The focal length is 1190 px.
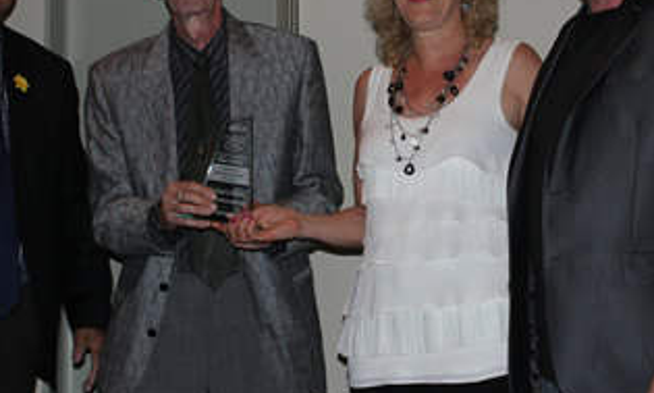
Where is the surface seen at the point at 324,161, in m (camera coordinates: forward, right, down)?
(3.14, -0.01, -0.09)

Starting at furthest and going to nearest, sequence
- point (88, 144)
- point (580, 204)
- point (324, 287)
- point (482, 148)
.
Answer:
point (324, 287)
point (88, 144)
point (482, 148)
point (580, 204)

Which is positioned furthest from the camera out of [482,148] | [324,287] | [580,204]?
[324,287]

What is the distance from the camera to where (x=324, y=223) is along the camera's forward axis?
294 centimetres

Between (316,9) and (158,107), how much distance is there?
973mm

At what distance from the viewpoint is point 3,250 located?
3.15 meters

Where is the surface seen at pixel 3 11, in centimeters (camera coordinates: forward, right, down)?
(331, -91, -52)

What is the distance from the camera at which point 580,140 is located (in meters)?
2.32

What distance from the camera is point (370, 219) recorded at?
2787 mm

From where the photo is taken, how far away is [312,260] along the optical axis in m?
3.87

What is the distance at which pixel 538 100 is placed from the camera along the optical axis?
2.53 metres

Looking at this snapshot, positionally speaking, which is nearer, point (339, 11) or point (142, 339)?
point (142, 339)

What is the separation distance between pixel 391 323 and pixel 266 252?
0.49 metres

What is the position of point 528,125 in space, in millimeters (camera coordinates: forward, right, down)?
(2526, 427, -150)

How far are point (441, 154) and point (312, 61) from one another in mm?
624

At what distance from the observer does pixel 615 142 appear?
7.48 feet

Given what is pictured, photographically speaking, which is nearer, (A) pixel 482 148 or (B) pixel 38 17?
(A) pixel 482 148

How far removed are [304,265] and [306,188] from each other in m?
0.20

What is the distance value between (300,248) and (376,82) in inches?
18.6

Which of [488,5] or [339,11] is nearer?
[488,5]

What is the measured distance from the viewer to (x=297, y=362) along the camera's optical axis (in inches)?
117

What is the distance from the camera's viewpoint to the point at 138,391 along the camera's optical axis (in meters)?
2.95

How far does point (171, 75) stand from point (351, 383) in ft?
3.20
